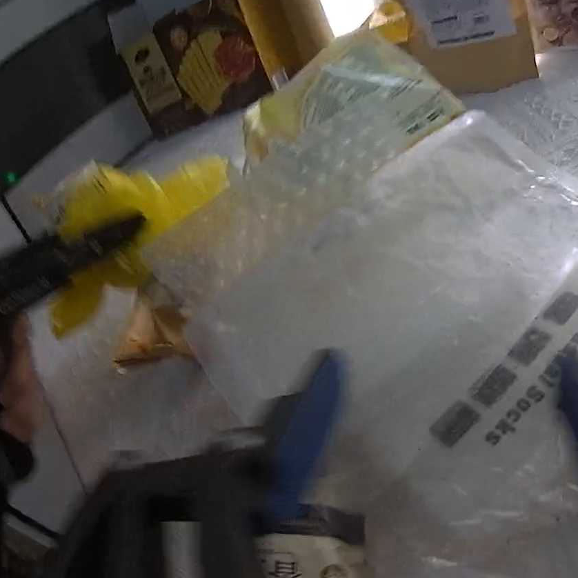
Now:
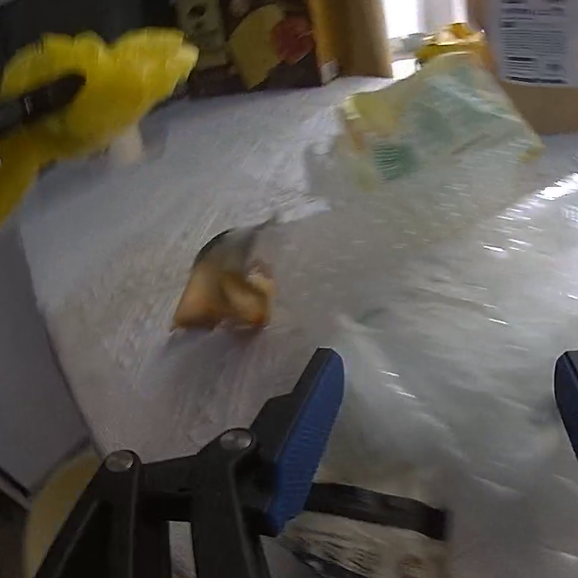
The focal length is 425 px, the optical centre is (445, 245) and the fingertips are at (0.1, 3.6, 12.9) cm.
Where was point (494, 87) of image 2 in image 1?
[403, 57]
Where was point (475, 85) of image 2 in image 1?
[379, 61]
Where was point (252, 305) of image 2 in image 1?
[186, 336]
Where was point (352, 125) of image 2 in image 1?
[256, 134]
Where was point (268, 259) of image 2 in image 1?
[198, 289]
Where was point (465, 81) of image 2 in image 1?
[366, 58]
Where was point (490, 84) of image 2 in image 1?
[398, 55]
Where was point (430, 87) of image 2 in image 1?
[326, 75]
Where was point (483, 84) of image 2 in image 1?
[389, 57]
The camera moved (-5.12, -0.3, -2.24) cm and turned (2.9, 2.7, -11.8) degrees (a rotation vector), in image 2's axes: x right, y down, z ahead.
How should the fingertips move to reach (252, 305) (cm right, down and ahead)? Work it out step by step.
Same point in image 1: (186, 336)
Lens distortion: too large to triangulate
Depth: about 20.0 cm
Right of the camera: about -9.9 cm
Down from the camera: about 3.1 cm
Offset = (right, down, depth) - fingertips = (-9.9, 3.1, 20.0) - (0.1, 3.6, 12.9) = (-10.0, -0.5, 7.1) cm
Would the fingertips close on that exact spot? no
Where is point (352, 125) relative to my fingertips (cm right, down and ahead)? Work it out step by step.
Same point in image 1: (256, 134)
Lens distortion: too large to triangulate
Depth: about 23.4 cm
Right of the camera: about -5.4 cm
Down from the camera: about -6.9 cm
Offset = (right, down, depth) - fingertips = (-5.4, -6.9, 23.4) - (0.1, 3.6, 12.9) = (-5.5, -10.5, 10.5) cm
Would the fingertips close on that exact spot? no
